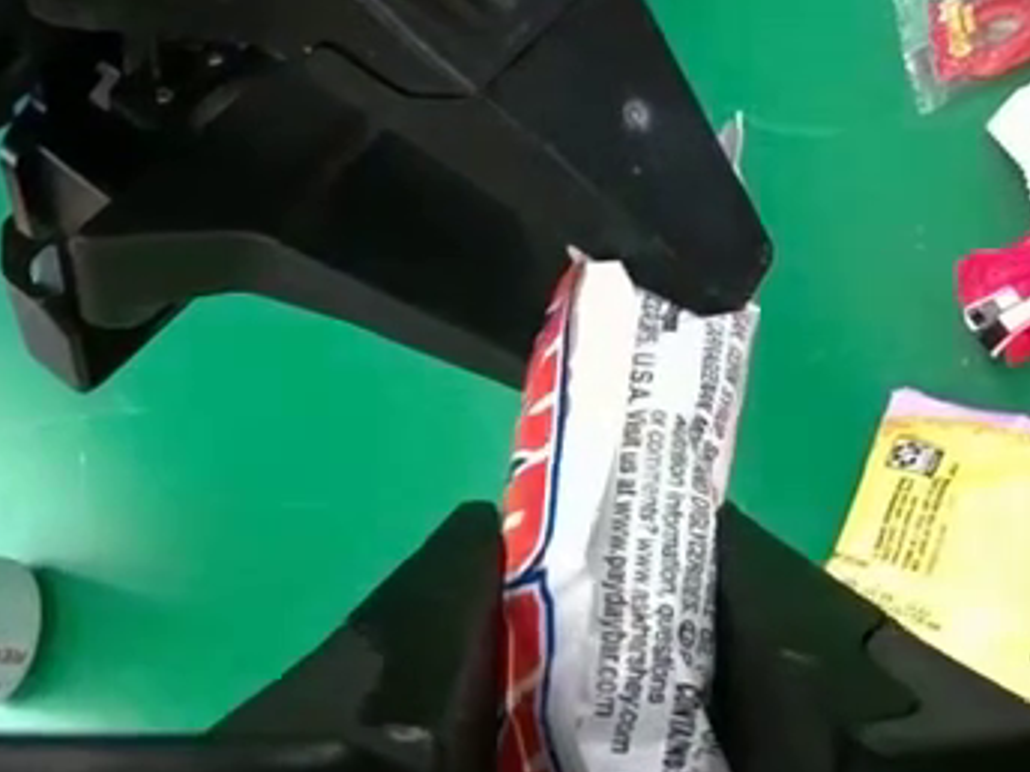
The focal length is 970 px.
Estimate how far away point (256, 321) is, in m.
0.411
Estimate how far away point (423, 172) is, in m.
0.141
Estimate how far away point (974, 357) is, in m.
0.250
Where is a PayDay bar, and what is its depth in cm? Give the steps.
Pixel: (621, 587)
Opposite edges: (503, 584), (715, 595)
Apparent size = √((715 − 503)² + (595 − 584)²) = 212 px
Real size ≈ 1.9 cm
Depth = focal length × real size / apparent size = 970 × 1.9 / 212 = 8.7 cm
